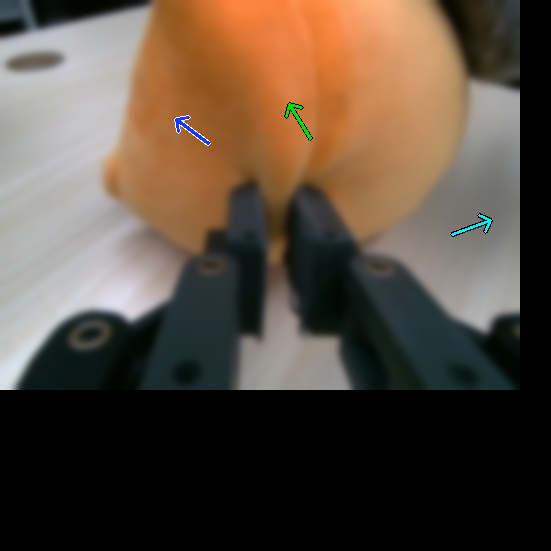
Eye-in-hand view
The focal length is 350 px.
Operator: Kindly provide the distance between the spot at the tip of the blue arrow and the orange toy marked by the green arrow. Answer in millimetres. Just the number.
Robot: 30
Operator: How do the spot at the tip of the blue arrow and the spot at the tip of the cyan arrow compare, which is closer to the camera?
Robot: spot at the tip of the blue arrow
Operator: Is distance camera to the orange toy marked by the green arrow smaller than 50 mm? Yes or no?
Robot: no
